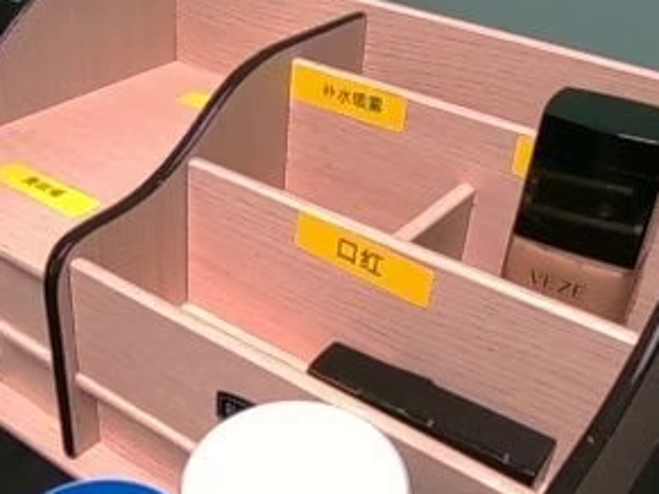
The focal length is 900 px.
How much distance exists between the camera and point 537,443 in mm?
261

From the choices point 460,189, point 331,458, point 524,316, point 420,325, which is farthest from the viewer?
point 460,189

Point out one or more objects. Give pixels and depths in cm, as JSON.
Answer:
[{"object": "yellow label", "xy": [365, 257], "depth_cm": 27.9}]

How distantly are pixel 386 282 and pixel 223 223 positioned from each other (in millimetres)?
66

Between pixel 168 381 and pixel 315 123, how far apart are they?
126 millimetres

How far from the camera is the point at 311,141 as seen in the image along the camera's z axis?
353 mm

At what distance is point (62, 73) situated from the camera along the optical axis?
391 mm

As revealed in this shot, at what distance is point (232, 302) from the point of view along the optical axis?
0.324 meters

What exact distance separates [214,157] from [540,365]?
5.36 inches

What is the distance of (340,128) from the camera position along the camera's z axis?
342mm

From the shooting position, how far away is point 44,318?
29.9 centimetres

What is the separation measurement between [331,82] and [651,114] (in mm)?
119

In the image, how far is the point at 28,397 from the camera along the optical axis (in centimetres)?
33.5

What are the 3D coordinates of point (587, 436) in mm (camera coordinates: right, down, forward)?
(61, 45, 216)

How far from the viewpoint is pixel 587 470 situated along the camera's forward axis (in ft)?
0.680

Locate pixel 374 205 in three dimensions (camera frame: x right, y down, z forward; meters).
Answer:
(0.017, -0.016, 0.347)

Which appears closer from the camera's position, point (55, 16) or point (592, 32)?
point (55, 16)

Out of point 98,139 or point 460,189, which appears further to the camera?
point 98,139
